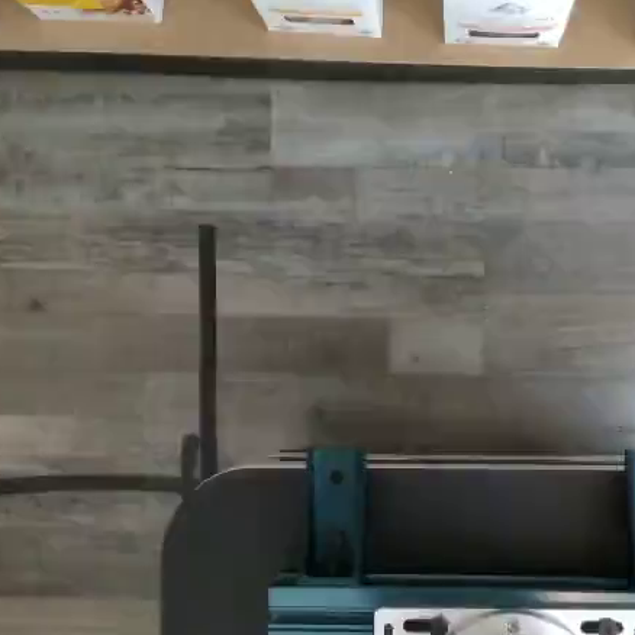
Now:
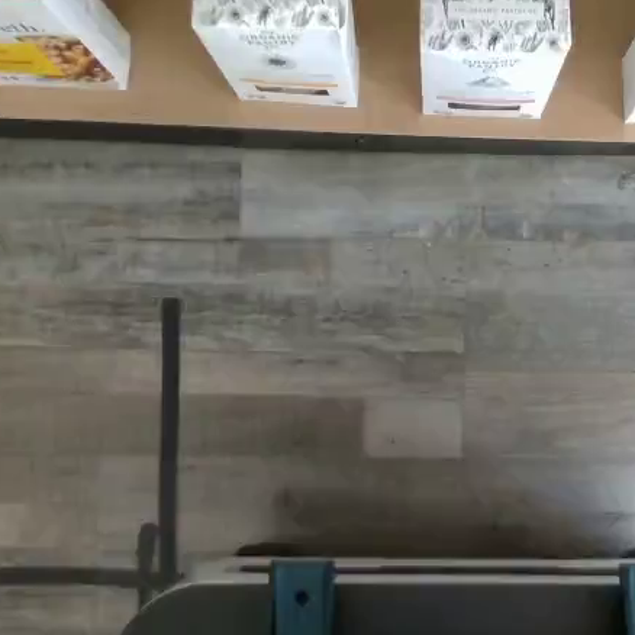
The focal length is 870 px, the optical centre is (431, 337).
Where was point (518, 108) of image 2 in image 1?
[536, 35]
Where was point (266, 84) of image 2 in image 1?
[294, 14]
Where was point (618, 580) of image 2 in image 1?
[623, 467]
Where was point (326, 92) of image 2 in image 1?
[352, 21]
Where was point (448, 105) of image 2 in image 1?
[469, 33]
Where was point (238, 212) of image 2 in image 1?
[269, 142]
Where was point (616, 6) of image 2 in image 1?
out of view
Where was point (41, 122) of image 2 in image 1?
[82, 55]
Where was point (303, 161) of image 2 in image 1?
[330, 92]
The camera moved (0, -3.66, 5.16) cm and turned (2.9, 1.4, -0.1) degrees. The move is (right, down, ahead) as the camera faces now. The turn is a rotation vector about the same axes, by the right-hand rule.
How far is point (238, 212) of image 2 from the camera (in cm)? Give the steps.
Match in image 1: (269, 142)
Lens distortion: small
With the camera's turn undone = (269, 142) rotated by (-2.9, -1.4, 0.1) degrees = (249, 187)
Disparity in y = 187 - 212 = -25 px
Pixels from centre = 187 - 337 = -150 px
Depth = (focal length · move down - pixels from centre · move ahead) / disparity = (870 · (-3.66) - (-150) · 5.16) / (-25) = (-3184.2 - (-774)) / (-25) = -2410.2 / (-25) = 96.4 cm
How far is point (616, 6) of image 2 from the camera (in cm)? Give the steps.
Match in image 1: out of view, so can't triangulate
Depth by eye ≈ 89.7 cm
